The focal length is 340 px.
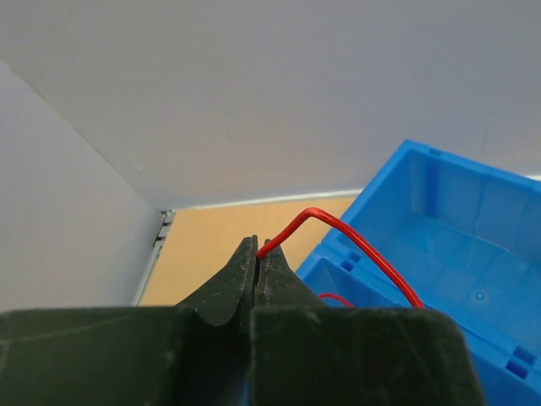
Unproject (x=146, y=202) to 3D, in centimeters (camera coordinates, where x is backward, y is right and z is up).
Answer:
(-59.9, -21.9, 0.1)

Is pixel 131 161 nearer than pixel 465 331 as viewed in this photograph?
No

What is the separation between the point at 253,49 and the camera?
0.337 m

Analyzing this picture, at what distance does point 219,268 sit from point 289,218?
12.4 centimetres

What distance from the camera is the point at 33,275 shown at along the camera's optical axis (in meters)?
0.411

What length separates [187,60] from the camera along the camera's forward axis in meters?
0.360

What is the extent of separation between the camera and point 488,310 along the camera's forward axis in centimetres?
33.0

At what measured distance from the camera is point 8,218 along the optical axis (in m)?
0.392

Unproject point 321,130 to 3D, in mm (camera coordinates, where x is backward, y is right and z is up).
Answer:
(-407, 62, 88)

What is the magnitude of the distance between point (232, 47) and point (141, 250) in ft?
1.248

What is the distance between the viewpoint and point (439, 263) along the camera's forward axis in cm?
37.5

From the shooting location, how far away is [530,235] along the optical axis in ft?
1.046

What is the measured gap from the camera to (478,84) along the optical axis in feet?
1.063

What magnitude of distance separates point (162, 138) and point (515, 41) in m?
0.404

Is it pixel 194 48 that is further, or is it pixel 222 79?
pixel 222 79

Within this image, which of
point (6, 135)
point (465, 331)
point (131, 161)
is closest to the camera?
point (465, 331)

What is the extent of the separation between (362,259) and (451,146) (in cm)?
20.0

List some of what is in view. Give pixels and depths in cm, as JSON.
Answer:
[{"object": "big blue bin", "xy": [467, 245], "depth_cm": 37.5}]
